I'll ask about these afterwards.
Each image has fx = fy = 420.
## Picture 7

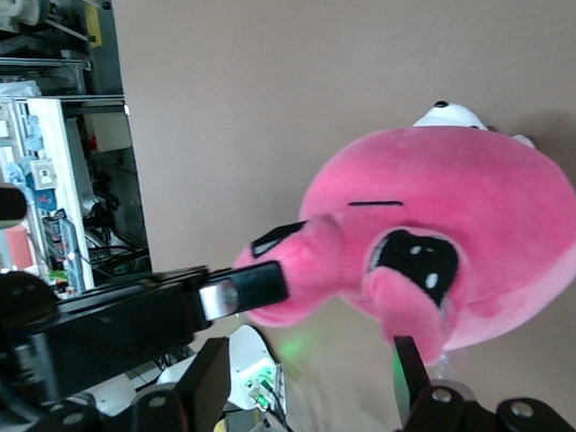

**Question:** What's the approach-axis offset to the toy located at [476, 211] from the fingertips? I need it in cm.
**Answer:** 3.5 cm

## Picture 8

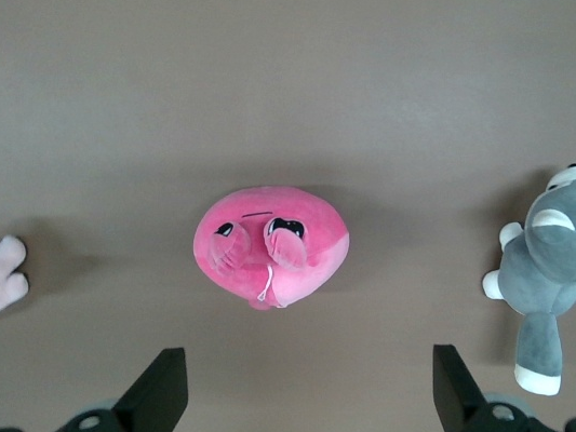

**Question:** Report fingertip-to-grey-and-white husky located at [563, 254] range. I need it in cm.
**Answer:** 37.6 cm

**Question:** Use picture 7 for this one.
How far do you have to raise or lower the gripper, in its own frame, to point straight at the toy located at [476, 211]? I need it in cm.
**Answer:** 5.1 cm up

